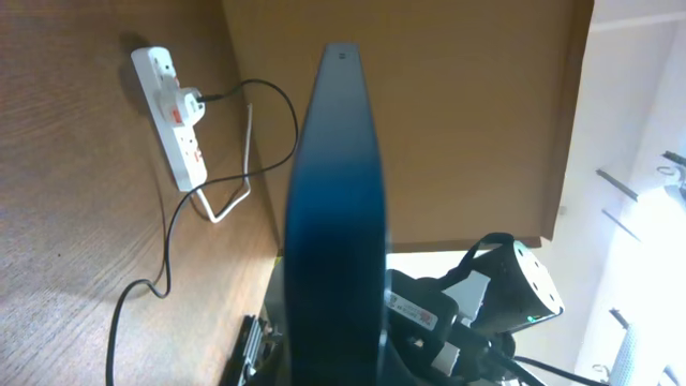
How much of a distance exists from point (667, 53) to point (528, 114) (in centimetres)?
223.4

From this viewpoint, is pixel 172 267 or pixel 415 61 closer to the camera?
pixel 172 267

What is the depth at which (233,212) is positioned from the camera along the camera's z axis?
2.401ft

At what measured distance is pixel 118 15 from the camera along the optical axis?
431mm

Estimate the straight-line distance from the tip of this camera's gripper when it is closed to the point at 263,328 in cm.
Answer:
75.5

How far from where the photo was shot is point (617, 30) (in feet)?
7.097

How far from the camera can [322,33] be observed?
0.795 m

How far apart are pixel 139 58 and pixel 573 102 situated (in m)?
0.889

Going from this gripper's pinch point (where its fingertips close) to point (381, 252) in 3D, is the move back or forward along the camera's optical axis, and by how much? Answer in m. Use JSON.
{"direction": "back", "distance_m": 0.037}

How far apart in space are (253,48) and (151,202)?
0.510m

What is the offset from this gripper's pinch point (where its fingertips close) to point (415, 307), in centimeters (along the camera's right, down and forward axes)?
(3.7, 2.3, 8.0)

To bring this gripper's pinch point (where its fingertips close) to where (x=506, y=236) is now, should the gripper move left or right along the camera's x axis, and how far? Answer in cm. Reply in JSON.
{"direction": "right", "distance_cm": 12.4}

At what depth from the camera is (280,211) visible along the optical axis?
3.394 ft

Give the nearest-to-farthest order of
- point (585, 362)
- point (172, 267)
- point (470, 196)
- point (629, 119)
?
1. point (172, 267)
2. point (470, 196)
3. point (629, 119)
4. point (585, 362)

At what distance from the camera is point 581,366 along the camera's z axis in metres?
3.465

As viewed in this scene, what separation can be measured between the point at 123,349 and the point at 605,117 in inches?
118.36

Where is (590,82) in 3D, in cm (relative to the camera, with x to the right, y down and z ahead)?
(166.0, -75.2, 232.2)

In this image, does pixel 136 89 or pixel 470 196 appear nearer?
pixel 136 89

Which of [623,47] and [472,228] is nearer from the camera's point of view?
[472,228]

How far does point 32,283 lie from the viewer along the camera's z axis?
293 mm

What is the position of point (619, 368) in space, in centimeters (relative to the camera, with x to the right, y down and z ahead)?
(224.2, 142.2, 280.5)

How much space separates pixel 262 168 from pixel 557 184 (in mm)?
786

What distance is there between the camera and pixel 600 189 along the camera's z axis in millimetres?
2675

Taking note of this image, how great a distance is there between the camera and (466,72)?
31.76 inches

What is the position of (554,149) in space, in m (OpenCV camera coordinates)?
(0.530, -0.111, 0.868)

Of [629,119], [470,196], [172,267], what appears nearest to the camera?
[172,267]

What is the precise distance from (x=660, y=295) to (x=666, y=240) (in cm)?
40.3
